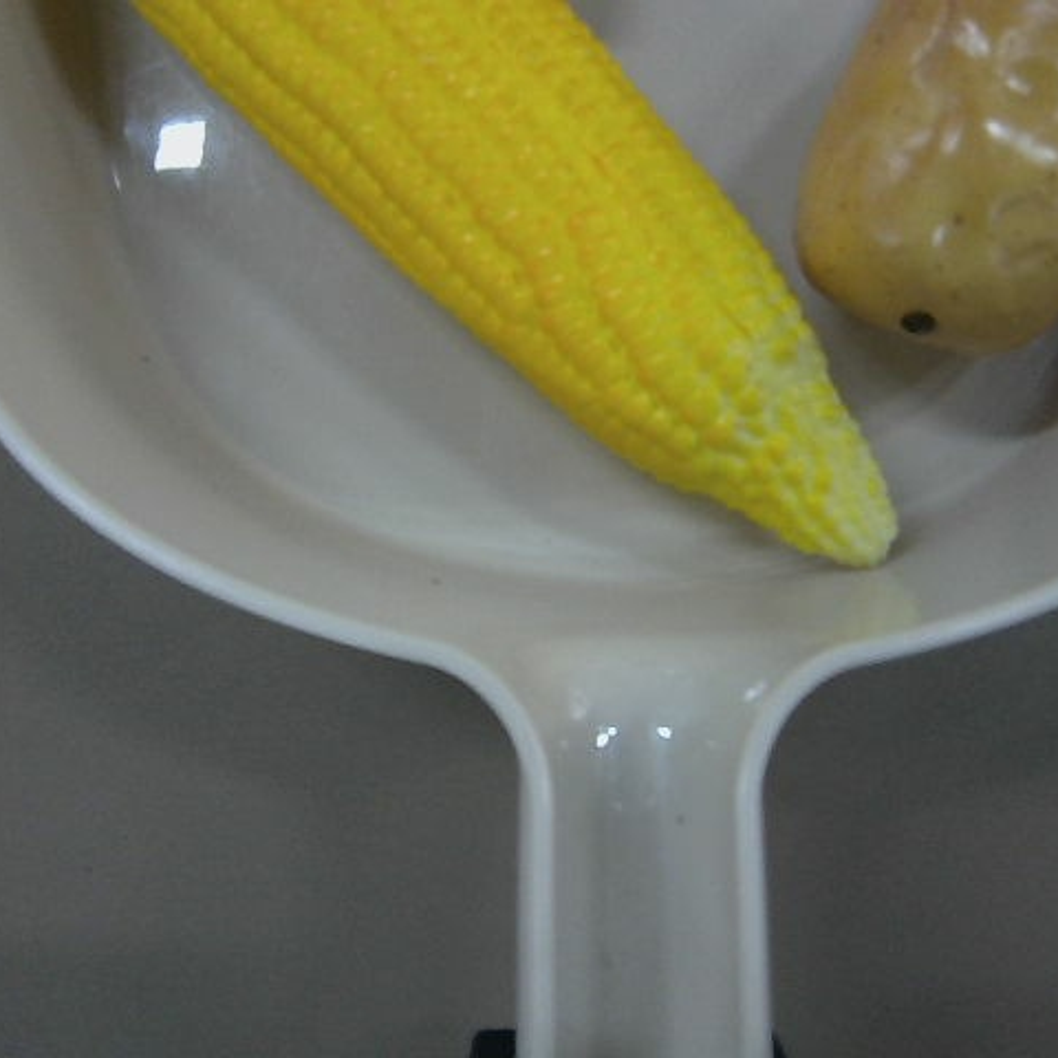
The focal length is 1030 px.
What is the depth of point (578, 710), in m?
0.146
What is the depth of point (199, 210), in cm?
19.7
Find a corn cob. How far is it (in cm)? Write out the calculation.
Position in the image: (474, 131)
Opposite edges: (465, 323), (660, 122)
Size in the image = sqrt((660 - 465)^2 + (323 - 122)^2) = 280 px
True size: about 4.5 cm
Distance = focal length * true size / size in the image = 1030 * 4.5 / 280 = 16.6 cm
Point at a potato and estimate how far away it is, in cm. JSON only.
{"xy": [999, 137], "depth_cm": 14.9}
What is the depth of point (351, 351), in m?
0.197
